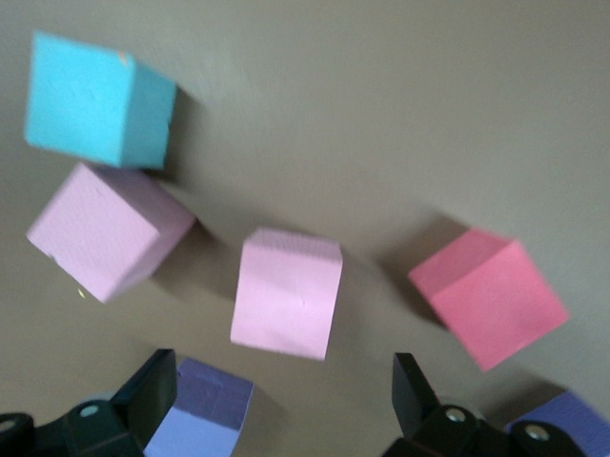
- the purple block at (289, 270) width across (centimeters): 5.9
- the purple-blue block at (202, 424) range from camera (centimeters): 23.9
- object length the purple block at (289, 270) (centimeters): 8.3
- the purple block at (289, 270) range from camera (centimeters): 22.0
